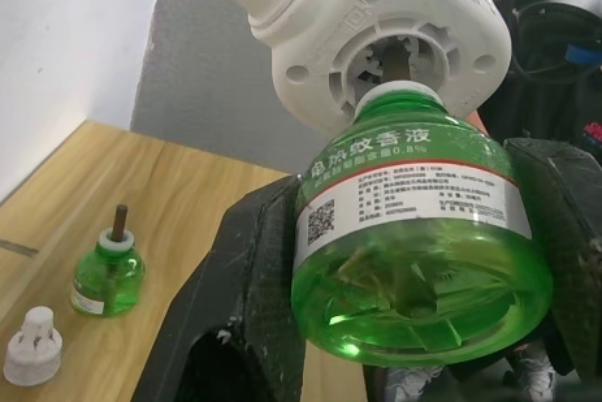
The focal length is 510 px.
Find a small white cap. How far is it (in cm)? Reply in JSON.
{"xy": [34, 345], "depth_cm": 25.6}
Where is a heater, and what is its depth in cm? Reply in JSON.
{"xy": [379, 4], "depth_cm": 11.5}
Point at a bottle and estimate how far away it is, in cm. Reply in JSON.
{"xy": [411, 212], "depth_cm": 7.2}
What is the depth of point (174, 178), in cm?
48.2
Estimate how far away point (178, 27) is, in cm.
71.7
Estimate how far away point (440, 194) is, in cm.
7.4
